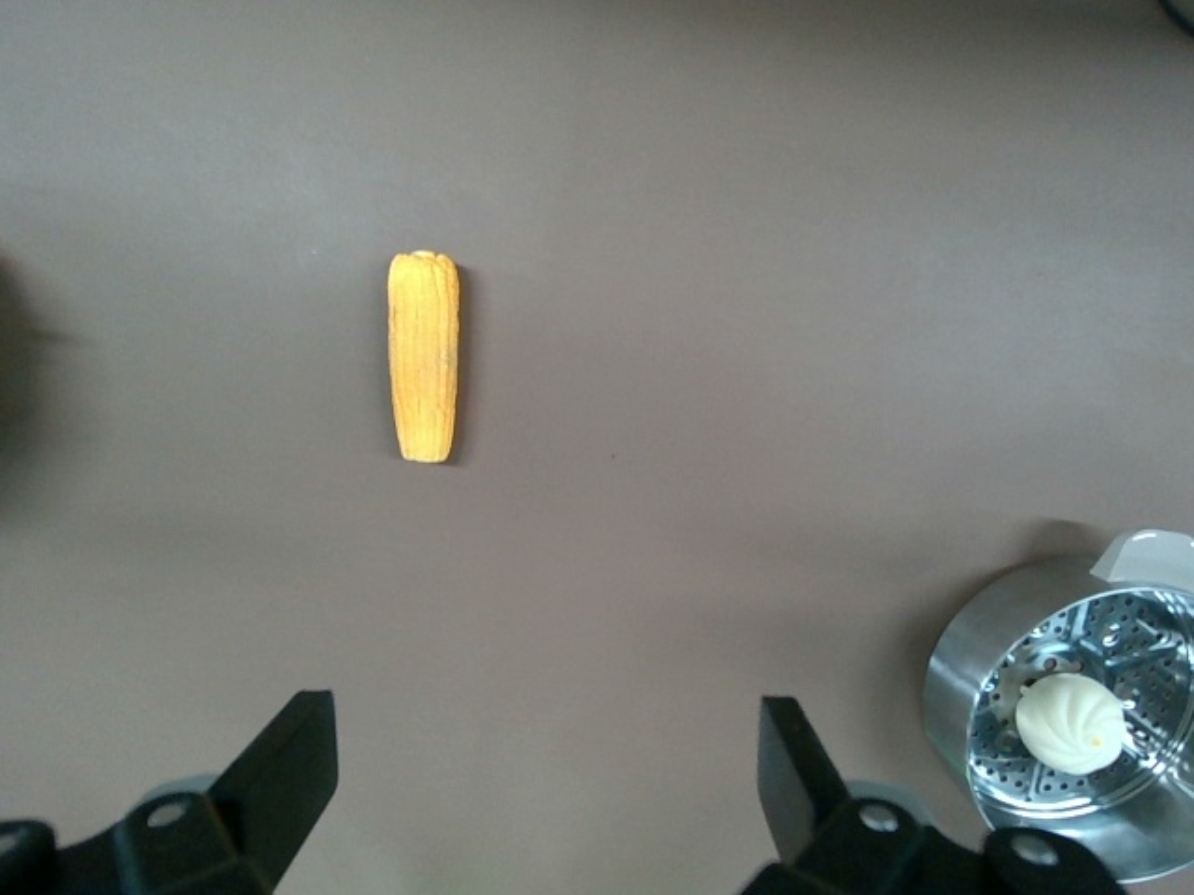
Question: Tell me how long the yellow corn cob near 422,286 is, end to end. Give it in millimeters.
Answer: 151 mm.

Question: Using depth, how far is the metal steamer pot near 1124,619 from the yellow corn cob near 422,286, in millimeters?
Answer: 621 mm.

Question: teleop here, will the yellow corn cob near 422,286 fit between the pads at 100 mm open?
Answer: Yep.

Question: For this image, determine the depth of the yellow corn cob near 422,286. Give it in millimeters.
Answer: 516 mm.

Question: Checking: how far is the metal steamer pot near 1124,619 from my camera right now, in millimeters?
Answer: 591 mm.

